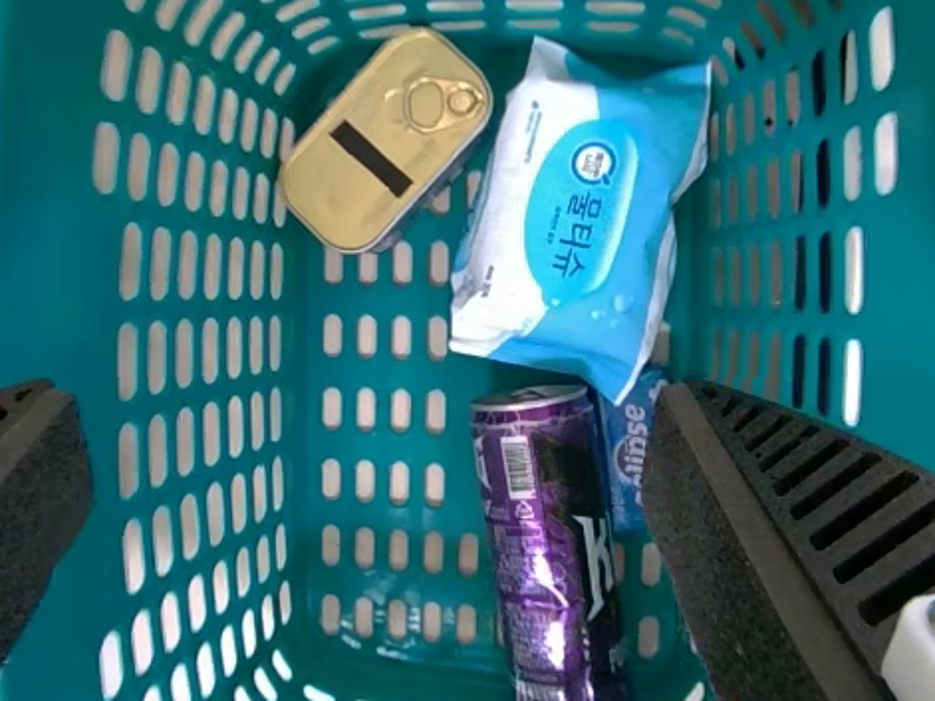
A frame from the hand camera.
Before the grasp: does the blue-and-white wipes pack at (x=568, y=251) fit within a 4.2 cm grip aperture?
nope

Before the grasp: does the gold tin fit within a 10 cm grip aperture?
yep

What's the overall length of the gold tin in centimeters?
9.9 cm

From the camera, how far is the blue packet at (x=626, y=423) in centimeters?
35.4 cm

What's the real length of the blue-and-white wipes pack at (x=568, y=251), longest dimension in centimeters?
12.9 cm

